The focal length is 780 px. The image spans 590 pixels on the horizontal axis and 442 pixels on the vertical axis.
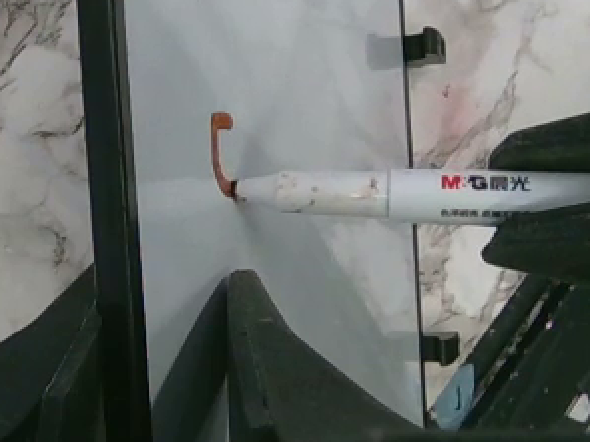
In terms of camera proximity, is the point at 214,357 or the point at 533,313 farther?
the point at 533,313

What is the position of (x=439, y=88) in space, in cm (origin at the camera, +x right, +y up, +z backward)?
(7.6, 7.0, -42.3)

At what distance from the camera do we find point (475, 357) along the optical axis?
442 mm

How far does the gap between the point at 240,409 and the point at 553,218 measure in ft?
0.232

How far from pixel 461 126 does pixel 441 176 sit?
293 mm

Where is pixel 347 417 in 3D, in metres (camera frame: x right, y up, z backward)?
(0.005, -0.020, -0.081)

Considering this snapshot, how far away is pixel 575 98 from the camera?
18.24 inches

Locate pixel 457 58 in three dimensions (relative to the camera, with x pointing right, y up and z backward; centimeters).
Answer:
(8.6, 8.7, -42.7)

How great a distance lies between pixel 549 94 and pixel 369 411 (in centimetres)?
40.6

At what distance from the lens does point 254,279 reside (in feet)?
0.444

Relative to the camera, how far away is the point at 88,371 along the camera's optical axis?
0.100 m

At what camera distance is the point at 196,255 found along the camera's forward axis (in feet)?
0.434

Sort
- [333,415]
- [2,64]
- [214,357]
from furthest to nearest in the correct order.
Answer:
[2,64], [214,357], [333,415]

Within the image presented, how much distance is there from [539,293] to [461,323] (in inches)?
2.24

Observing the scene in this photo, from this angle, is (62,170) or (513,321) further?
(513,321)

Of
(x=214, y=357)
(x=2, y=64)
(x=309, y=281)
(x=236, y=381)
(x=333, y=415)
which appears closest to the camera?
(x=333, y=415)

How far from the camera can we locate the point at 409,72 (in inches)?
16.36

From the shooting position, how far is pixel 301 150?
0.204 metres

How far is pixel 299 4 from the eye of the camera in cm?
21.0

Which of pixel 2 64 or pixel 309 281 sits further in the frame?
pixel 2 64

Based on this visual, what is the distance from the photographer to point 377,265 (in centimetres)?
30.9

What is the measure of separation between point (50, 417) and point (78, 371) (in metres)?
0.013

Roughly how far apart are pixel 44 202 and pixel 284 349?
0.256 metres
